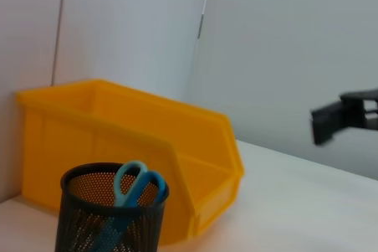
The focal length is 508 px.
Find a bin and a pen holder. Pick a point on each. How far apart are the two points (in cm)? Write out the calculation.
Bin: at (146, 148), depth ≈ 47.8 cm
Pen holder: at (107, 247), depth ≈ 37.0 cm
Offset in the image plane ≈ 6.7 cm
Depth offset = 47.8 − 37.0 = 10.8 cm
Distance = √(offset in the image plane² + depth offset²) = √(6.7² + 10.8²) = 12.7 cm
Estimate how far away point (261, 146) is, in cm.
95.4
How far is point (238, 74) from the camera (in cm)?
93.9
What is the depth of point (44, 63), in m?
0.557
